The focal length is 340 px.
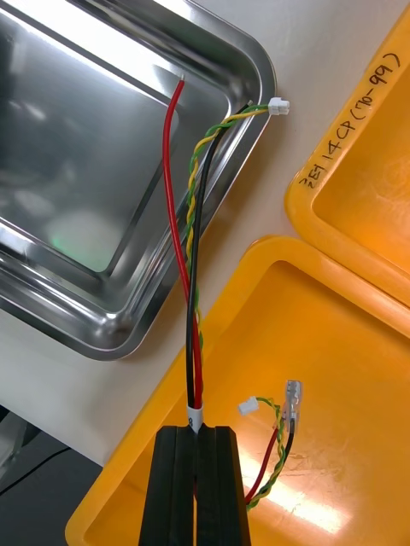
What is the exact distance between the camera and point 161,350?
297 mm

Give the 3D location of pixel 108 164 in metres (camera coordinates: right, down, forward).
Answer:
(-0.070, -0.085, 0.264)

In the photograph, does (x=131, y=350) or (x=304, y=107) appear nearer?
(x=304, y=107)

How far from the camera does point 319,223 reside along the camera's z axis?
19.3 cm

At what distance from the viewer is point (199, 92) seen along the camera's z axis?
245 millimetres

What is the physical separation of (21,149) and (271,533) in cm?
41.7

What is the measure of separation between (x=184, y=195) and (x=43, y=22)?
16.3 centimetres

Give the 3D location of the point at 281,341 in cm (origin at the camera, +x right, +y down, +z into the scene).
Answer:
(7.0, 5.7, 28.0)

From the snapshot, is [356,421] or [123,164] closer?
[123,164]

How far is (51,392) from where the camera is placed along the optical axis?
0.321 meters

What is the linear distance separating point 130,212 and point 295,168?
0.132 metres

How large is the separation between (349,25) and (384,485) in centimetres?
37.3

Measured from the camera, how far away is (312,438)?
29.7cm

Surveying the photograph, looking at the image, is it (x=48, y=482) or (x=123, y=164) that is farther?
(x=48, y=482)

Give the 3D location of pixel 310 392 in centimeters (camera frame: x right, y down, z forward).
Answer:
(9.6, 10.2, 28.7)

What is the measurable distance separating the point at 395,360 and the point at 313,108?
8.17 inches

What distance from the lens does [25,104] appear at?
0.260 m

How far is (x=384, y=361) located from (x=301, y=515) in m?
0.173

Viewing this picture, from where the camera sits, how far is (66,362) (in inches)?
12.26

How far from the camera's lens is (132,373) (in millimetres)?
305

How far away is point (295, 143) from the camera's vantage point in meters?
0.247

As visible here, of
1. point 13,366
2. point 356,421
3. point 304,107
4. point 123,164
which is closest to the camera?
point 304,107

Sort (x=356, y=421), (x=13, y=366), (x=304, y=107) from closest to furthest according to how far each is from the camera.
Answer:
(x=304, y=107) < (x=356, y=421) < (x=13, y=366)
